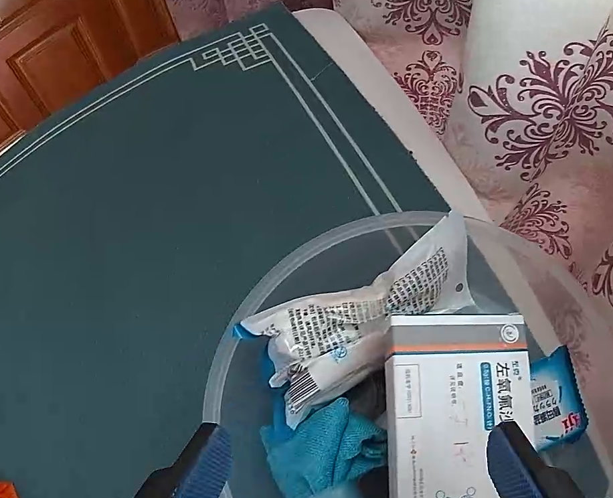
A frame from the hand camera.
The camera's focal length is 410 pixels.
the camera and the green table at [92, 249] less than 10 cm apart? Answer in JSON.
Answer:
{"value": false}
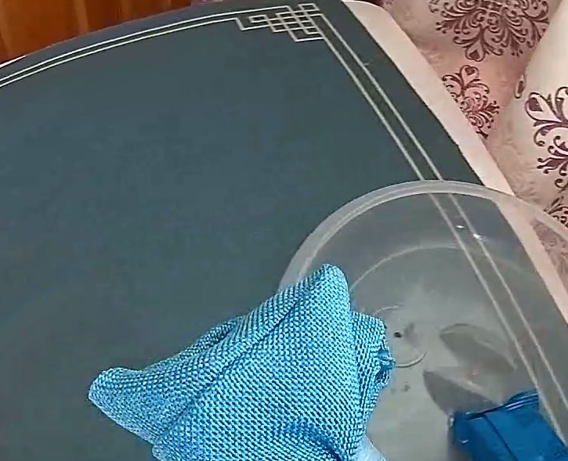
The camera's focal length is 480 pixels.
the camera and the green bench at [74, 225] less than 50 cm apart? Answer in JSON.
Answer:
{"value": true}
